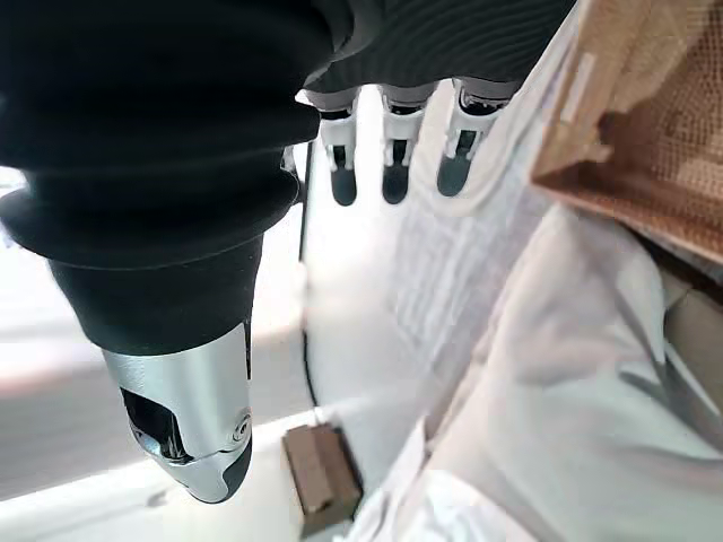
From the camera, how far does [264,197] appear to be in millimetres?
62

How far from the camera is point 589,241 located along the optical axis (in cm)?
49.9

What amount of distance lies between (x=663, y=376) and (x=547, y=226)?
0.821 feet

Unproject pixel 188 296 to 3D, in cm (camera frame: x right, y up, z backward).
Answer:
(-2.5, -0.1, -5.6)

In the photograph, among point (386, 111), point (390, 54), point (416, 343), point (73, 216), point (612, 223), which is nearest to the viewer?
point (73, 216)

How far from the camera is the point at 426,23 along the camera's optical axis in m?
0.08

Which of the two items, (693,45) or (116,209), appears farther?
(693,45)

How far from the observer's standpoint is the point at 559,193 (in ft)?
1.78

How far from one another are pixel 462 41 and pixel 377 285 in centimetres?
150.3

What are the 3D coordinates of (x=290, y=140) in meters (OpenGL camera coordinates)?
(-0.011, 0.028, -0.067)

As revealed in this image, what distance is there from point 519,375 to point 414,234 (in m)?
0.88

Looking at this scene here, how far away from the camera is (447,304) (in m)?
1.18

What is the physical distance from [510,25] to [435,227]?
1127 mm

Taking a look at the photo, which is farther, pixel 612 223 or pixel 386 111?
pixel 612 223

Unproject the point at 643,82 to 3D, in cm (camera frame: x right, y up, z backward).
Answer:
(41.5, 28.8, -49.9)

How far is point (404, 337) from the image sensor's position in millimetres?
1448

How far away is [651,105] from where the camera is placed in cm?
49.6

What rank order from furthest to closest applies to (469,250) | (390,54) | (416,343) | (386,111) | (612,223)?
(416,343), (469,250), (612,223), (386,111), (390,54)

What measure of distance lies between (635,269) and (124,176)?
0.57 metres

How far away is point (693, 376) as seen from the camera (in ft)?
1.33

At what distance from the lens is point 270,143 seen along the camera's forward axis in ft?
0.20

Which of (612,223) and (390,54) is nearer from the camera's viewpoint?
(390,54)

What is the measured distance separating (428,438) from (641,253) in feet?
2.15
